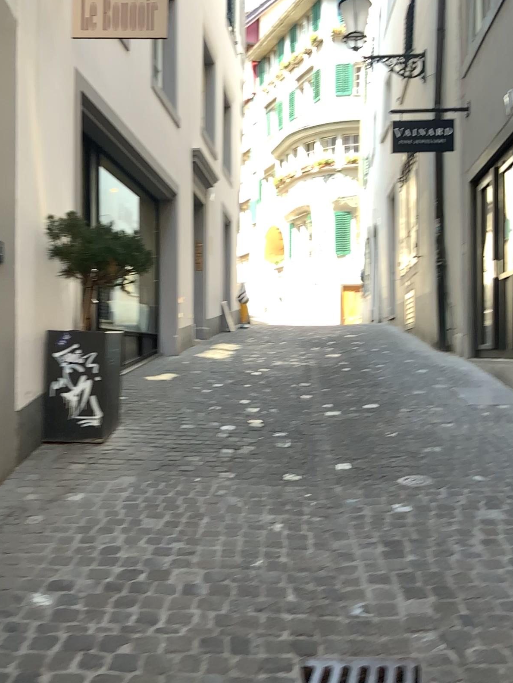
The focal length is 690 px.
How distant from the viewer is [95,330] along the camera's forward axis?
4727 millimetres

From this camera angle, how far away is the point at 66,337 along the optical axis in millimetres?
4672

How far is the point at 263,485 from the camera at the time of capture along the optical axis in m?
3.81

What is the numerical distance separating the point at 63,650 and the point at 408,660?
109 centimetres

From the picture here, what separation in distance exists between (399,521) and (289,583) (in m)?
0.83

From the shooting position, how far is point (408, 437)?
4.77 m

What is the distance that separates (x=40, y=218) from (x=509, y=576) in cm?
360

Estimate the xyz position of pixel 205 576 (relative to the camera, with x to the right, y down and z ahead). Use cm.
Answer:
(-20, 92, 269)

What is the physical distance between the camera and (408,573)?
2.73 m

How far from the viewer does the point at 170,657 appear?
2146mm

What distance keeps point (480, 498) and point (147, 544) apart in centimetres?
170

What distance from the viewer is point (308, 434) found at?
4953 mm

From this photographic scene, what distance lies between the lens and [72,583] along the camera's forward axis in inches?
103

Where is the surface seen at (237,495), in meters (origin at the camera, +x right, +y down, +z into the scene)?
(-0.10, 0.82, 3.64)

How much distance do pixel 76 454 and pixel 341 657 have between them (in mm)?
2666

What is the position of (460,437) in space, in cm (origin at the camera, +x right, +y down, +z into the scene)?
(139, 66, 468)

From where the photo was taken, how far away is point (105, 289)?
16.3 feet
